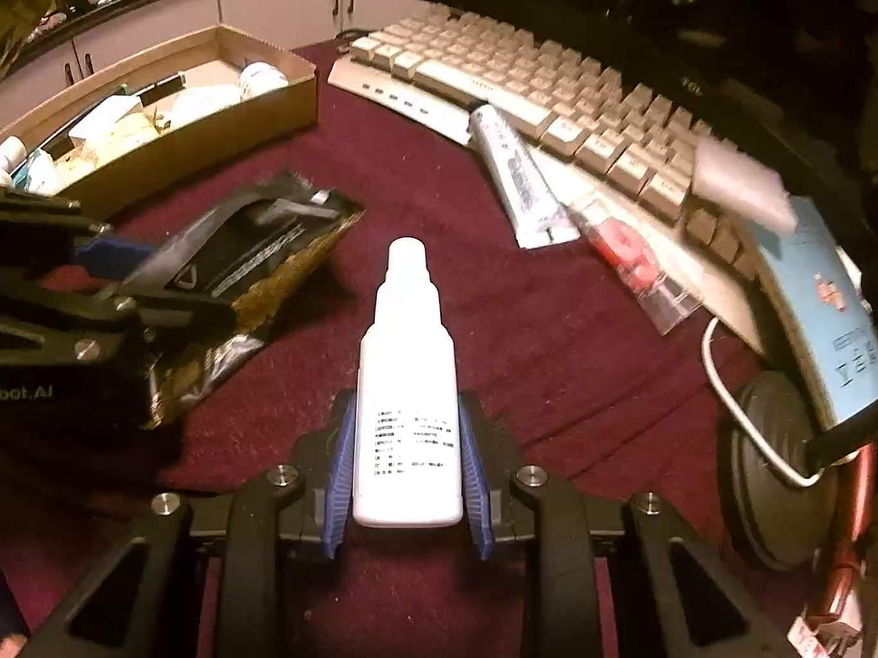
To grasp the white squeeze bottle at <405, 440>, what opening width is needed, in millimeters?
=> 27 mm.
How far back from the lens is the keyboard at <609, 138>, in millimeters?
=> 214 mm.
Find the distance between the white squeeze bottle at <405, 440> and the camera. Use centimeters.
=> 9.3 cm.
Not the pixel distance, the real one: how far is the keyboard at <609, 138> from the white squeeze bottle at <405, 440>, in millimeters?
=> 223 mm.
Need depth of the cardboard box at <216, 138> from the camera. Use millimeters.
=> 201 mm.
